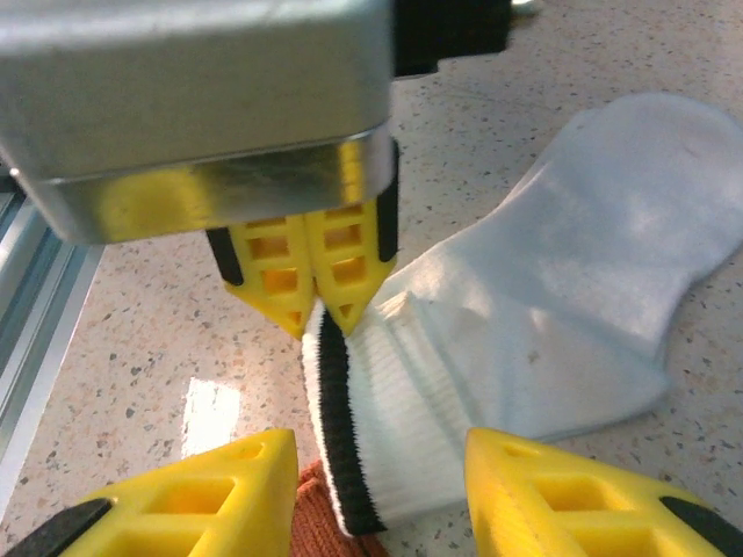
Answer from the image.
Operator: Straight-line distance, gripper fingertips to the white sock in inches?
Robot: about 3.7 inches
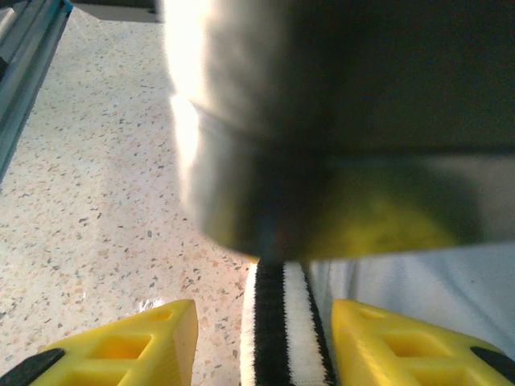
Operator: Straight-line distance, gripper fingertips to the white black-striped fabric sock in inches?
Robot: about 0.5 inches
